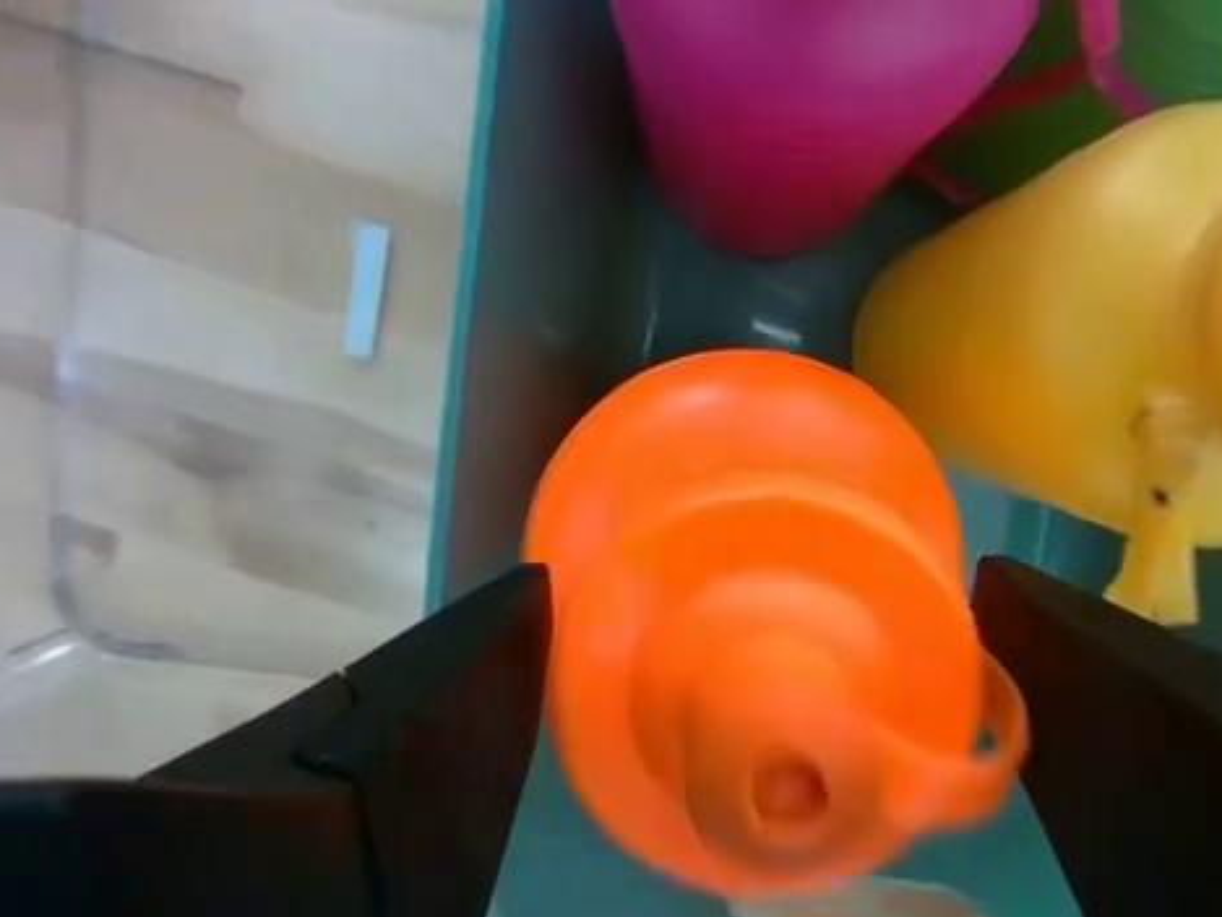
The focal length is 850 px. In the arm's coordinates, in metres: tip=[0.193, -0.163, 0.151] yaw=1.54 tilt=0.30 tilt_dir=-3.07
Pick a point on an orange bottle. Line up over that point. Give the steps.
Orange bottle: at (743, 587)
Spot straight below the gripper: (785, 608)
Error right in the picture ~ -0.005 m
Error up in the picture ~ 0.007 m
Picture right, in the arm's axes = (cos(yaw), sin(yaw)) = (cos(1.54), sin(1.54)) = (0.031, 1.000)
Picture up, in the arm's axes = (-sin(yaw), cos(yaw)) = (-1.000, 0.031)
Move = error right * picture right + error up * picture up = -0.005 * (0.031, 1.000) + 0.007 * (-1.000, 0.031) = (-0.007, -0.005) m
Target = tip + move = (0.193, -0.163) + (-0.007, -0.005) = (0.186, -0.168) m
Length of the move = sqrt((-0.007)**2 + (-0.005)**2) = 0.009 m
Lined up to begin with (within 0.02 m)? 0.009 < 0.02, so yes
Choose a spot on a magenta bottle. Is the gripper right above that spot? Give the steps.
Magenta bottle: at (814, 95)
Spot straight below the gripper: (785, 608)
Error right in the picture ~ 0.006 m
Error up in the picture ~ 0.073 m
Picture right, in the arm's axes = (cos(yaw), sin(yaw)) = (cos(1.54), sin(1.54)) = (0.031, 1.000)
Picture up, in the arm's axes = (-sin(yaw), cos(yaw)) = (-1.000, 0.031)
Move = error right * picture right + error up * picture up = 0.006 * (0.031, 1.000) + 0.073 * (-1.000, 0.031) = (-0.073, 0.008) m
Target = tip + move = (0.193, -0.163) + (-0.073, 0.008) = (0.120, -0.155) m
Length of the move = sqrt((-0.073)**2 + 0.008**2) = 0.073 m
Lined up (within 0.02 m)? 0.073 >= 0.02, so no
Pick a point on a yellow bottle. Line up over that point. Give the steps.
Yellow bottle: at (1176, 287)
Spot straight below the gripper: (785, 608)
Error right in the picture ~ 0.055 m
Error up in the picture ~ 0.043 m
Picture right, in the arm's axes = (cos(yaw), sin(yaw)) = (cos(1.54), sin(1.54)) = (0.031, 1.000)
Picture up, in the arm's axes = (-sin(yaw), cos(yaw)) = (-1.000, 0.031)
Move = error right * picture right + error up * picture up = 0.055 * (0.031, 1.000) + 0.043 * (-1.000, 0.031) = (-0.041, 0.056) m
Target = tip + move = (0.193, -0.163) + (-0.041, 0.056) = (0.152, -0.107) m
Length of the move = sqrt((-0.041)**2 + 0.056**2) = 0.069 m
Lined up to begin with (within 0.02 m)? 0.069 >= 0.02, so no
